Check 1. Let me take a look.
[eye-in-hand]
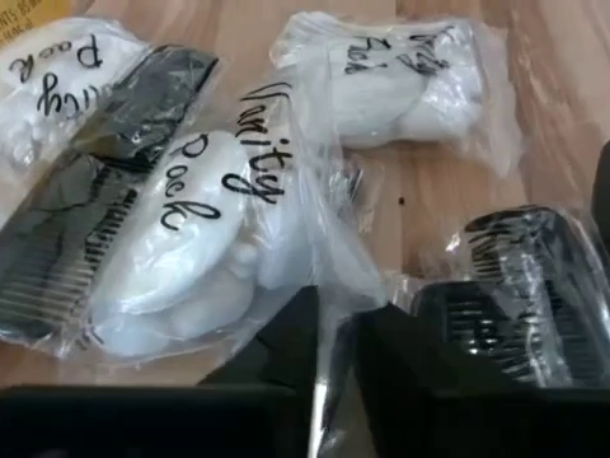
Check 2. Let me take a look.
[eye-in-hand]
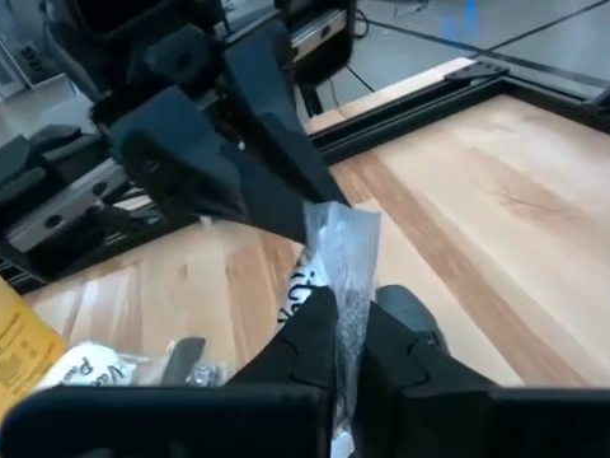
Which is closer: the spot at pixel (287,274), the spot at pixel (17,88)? spot at pixel (287,274)
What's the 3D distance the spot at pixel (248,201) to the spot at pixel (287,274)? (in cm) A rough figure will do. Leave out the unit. 26
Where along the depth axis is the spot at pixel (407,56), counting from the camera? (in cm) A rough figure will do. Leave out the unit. 336
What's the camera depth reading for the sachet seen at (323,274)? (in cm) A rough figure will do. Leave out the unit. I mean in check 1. 11
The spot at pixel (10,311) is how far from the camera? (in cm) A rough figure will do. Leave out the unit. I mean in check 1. 10
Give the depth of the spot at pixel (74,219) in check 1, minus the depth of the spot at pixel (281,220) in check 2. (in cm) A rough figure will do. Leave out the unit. -3
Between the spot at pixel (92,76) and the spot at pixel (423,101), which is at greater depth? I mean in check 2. spot at pixel (423,101)
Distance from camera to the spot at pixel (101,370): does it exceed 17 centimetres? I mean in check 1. no
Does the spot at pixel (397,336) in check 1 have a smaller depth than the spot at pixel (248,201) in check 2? yes
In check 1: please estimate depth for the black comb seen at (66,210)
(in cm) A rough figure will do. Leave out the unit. 11
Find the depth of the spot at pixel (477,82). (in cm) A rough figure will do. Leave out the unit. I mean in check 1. 16
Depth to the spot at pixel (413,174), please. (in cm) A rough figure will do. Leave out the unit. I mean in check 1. 15
